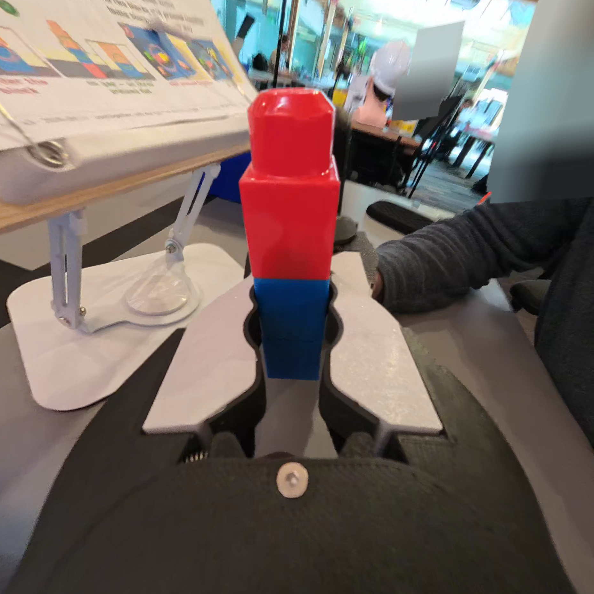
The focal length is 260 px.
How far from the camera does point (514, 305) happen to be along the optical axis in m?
0.490

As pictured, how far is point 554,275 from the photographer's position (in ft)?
1.190

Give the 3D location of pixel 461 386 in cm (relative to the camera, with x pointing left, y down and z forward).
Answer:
(-4.6, 2.5, 7.2)

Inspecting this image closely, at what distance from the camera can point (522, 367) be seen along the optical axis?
336mm

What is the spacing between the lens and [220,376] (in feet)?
0.241

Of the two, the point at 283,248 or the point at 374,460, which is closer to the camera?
the point at 374,460

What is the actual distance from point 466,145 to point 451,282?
624.4 centimetres

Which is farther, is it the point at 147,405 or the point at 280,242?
the point at 280,242

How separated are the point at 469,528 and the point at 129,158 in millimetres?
174

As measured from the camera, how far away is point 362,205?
0.655m

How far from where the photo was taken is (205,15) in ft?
0.773

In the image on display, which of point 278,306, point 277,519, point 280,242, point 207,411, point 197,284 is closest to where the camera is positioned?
point 277,519

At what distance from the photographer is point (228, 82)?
0.781 feet

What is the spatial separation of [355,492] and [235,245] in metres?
0.387

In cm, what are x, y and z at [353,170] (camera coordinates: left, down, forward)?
(-45.0, -101.1, 208.3)

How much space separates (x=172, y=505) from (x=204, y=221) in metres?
0.440

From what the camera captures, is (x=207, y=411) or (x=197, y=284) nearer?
(x=207, y=411)

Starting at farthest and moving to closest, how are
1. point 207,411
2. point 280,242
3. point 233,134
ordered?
1. point 233,134
2. point 280,242
3. point 207,411

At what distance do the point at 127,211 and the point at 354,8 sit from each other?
718.6 cm

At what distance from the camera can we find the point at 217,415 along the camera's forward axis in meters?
0.063

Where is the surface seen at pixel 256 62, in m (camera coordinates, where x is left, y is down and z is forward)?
(0.709, -4.077, 4.535)

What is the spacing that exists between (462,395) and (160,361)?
3.42 inches

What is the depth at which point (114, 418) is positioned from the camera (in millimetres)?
62
